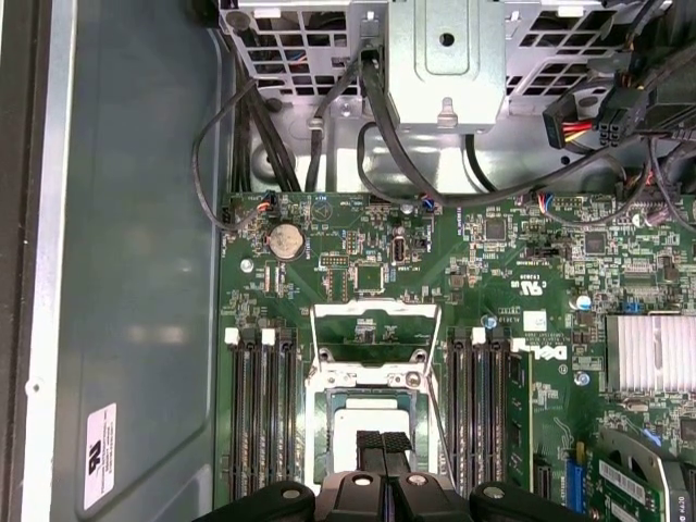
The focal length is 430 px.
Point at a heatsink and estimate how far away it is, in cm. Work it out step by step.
Location: (650, 356)
Edges: (651, 315), (651, 390)
Apparent span = 390 − 315 = 75 px
Physical span ≈ 4.1 cm
Depth = focal length × physical span / apparent span = 430 × 4.1 / 75 = 23.5 cm
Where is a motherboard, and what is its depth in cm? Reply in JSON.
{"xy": [508, 337], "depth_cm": 24.6}
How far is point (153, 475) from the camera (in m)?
0.181
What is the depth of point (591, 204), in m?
0.252
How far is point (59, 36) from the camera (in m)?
0.112
